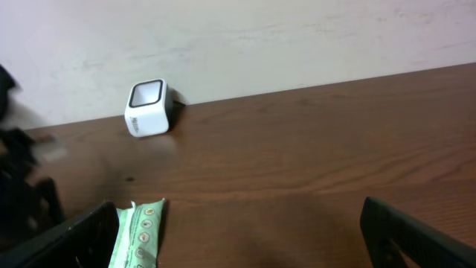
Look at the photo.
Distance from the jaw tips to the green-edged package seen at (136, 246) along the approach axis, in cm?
11.4 centimetres
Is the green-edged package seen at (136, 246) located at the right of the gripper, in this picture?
No
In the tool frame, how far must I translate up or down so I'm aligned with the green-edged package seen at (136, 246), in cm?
15.0 centimetres down
